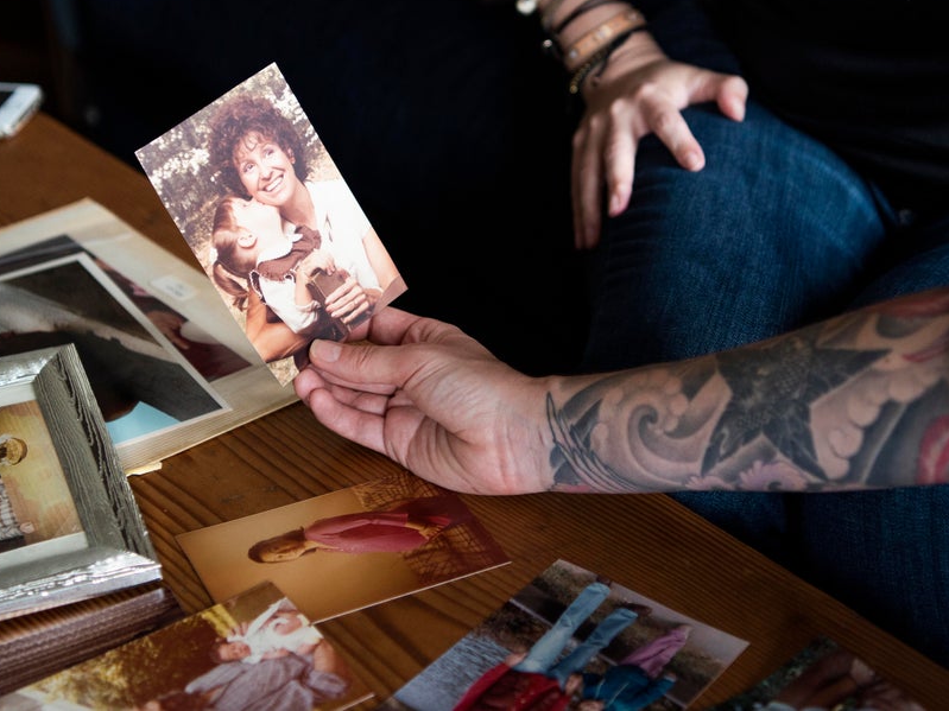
How long is the photo print on table located at (348, 547) from one end to the other, in cm?

13.6cm.

Could you estimate how far the photo print on table located at (348, 547) is from the camera, in cm?

93.0cm.

